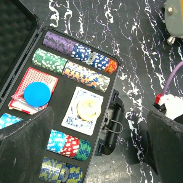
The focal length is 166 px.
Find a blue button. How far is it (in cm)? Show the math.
Location: (36, 94)
Endpoints: (23, 94), (50, 94)
Span in pixels = 50 - 23 = 27 px
Physical span ≈ 4.9 cm
Depth = focal length × physical span / span in pixels = 166 × 4.9 / 27 = 30.1 cm
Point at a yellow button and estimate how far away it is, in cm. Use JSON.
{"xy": [89, 108], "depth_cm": 34.1}
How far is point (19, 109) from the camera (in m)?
0.31
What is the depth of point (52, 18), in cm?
46.0
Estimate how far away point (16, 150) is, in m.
0.09
